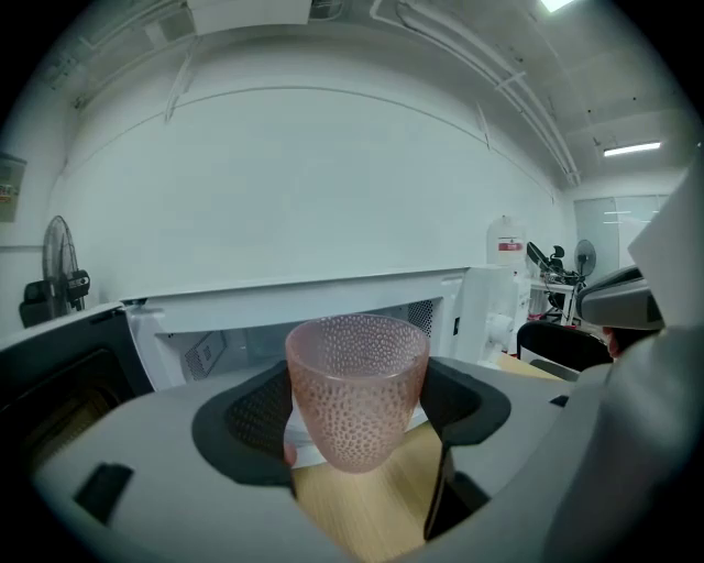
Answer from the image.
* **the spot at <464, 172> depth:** 1029 millimeters.
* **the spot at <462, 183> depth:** 1027 millimeters.
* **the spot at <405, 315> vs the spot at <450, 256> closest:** The spot at <405, 315>.
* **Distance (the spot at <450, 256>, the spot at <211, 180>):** 1445 millimeters.
